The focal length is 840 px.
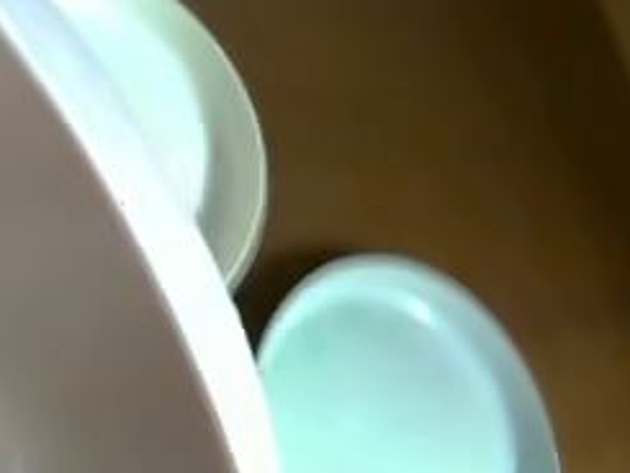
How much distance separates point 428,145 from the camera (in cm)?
48.8

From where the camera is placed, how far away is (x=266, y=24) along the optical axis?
17.87 inches

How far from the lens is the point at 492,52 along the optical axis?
563mm

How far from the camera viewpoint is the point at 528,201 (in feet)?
1.70

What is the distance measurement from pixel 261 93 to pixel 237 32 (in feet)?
0.12

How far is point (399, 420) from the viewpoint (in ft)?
1.28

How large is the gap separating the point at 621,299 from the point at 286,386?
0.889 ft

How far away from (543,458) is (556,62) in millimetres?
306

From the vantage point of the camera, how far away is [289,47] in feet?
1.50

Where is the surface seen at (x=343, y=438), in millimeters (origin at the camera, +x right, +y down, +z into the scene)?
(12, 89, 367)

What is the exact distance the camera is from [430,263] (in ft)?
1.48

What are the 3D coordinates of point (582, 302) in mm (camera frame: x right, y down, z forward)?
(161, 40, 510)

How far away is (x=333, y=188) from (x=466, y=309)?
0.09m

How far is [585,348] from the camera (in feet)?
1.62

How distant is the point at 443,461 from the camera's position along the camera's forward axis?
0.40m

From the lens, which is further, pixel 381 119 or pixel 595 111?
pixel 595 111

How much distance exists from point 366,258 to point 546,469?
0.14 metres

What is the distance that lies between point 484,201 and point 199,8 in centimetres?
19.8

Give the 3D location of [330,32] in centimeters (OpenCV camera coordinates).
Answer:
(0.8, -11.7, 48.1)
